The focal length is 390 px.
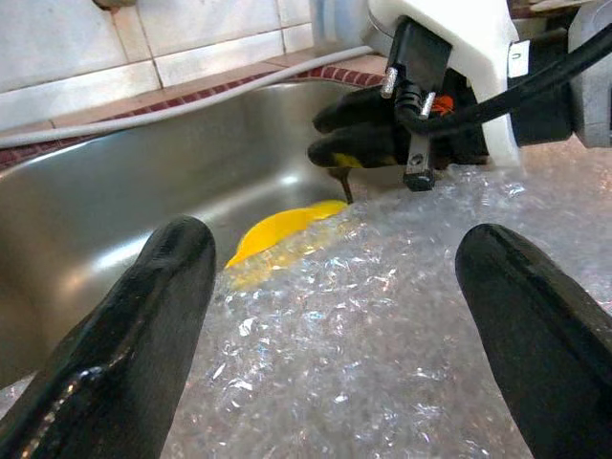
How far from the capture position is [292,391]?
0.105 metres

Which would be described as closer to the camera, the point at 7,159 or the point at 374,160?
the point at 374,160

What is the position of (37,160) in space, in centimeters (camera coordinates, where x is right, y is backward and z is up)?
(-26.1, -36.7, 6.9)

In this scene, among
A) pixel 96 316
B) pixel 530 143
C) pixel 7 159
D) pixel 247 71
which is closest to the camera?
pixel 96 316

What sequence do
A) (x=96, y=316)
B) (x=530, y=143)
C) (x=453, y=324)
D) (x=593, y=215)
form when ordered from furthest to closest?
(x=530, y=143) > (x=593, y=215) > (x=453, y=324) > (x=96, y=316)

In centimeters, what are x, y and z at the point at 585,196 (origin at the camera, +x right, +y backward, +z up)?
(11.5, -15.8, 1.5)

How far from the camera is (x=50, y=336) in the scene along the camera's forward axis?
13.11 inches

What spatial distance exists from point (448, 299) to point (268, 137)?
0.417 m

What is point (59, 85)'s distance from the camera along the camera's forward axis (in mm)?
425

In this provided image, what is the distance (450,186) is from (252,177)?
0.379m

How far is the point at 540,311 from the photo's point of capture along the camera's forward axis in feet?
0.224

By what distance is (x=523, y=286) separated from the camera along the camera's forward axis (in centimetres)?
7.4

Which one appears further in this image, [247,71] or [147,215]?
[247,71]

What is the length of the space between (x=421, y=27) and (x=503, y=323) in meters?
0.113

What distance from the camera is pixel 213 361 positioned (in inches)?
4.52

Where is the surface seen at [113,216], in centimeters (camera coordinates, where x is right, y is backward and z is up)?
(-21.8, -42.6, 1.7)

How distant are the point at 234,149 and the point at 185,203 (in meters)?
0.090

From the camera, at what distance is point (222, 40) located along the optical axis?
0.514 metres

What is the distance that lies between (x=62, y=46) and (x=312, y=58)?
300 millimetres

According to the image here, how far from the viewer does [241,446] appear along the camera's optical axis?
96mm

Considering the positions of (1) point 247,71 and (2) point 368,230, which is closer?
(2) point 368,230

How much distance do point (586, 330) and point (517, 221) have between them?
98 mm

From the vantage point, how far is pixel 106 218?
0.421 metres
